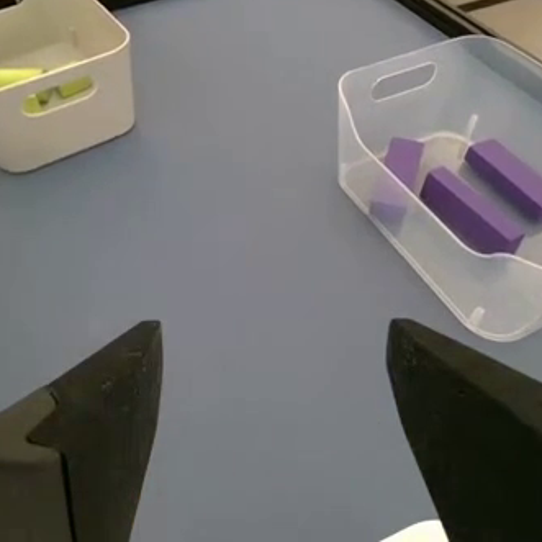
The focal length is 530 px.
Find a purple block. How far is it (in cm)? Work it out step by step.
Position in the image: (487, 230)
Edge pixels: (424, 182), (515, 249)
Apparent size = √((515 − 424)² + (249 − 182)²) = 113 px
Real size ≈ 7.5 cm
Depth = focal length × real size / apparent size = 530 × 7.5 / 113 = 35.2 cm
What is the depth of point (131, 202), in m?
0.403
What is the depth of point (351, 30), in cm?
55.2
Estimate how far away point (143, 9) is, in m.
0.600
